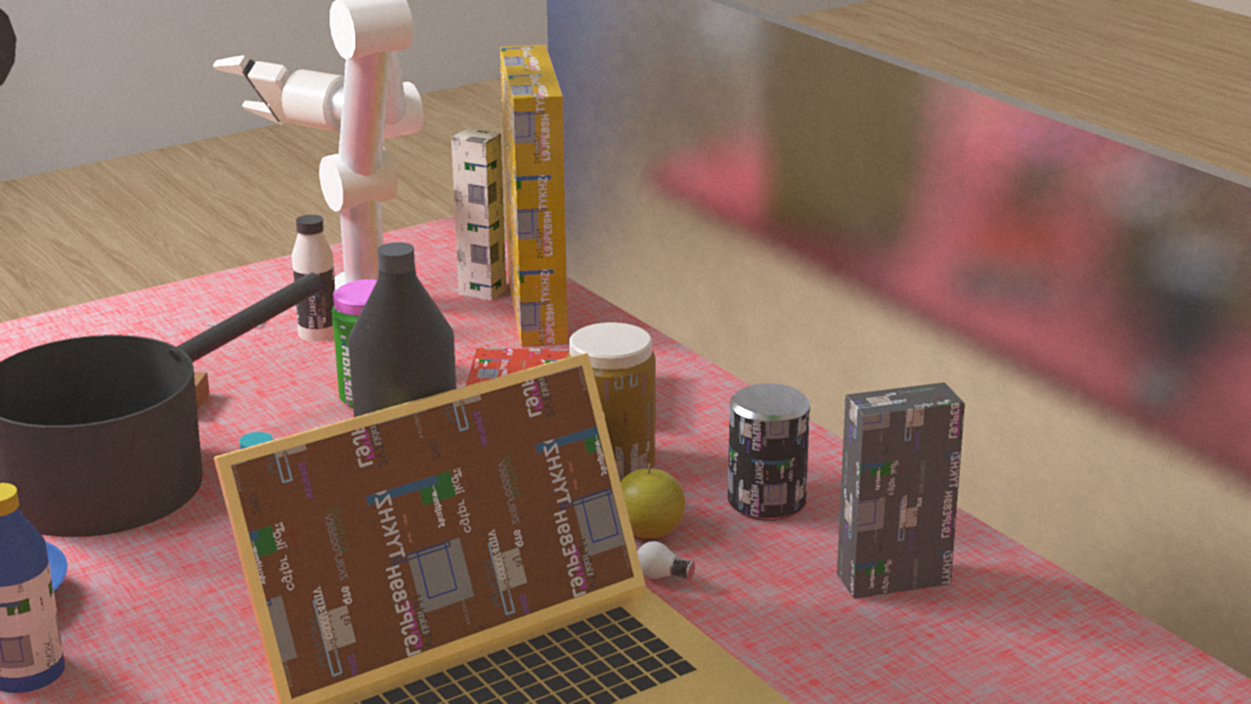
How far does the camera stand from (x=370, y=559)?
1.496 metres

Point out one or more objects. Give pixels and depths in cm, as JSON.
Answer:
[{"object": "pot", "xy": [119, 453], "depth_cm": 169.8}, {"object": "box", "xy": [899, 489], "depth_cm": 158.3}]

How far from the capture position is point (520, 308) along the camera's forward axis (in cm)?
207.2

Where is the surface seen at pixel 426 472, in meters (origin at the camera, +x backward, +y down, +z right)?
(-1.525, 0.098, -0.162)

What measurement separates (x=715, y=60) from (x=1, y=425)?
2.991ft

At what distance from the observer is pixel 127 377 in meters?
1.866

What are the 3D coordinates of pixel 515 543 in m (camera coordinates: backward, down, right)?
(-1.561, 0.159, -0.092)

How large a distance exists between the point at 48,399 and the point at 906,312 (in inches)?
34.75

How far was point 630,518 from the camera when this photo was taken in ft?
5.531

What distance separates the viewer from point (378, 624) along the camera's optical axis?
149.6 centimetres

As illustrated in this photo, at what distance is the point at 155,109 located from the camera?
513.1 cm

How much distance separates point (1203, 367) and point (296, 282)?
2.897 ft

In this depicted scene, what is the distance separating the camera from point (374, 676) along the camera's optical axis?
1.492 m

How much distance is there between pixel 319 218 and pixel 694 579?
0.678 meters

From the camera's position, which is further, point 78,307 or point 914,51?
point 914,51

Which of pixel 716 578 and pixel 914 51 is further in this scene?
pixel 914 51

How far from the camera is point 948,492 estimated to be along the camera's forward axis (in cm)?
159.8

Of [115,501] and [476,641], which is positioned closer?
[476,641]
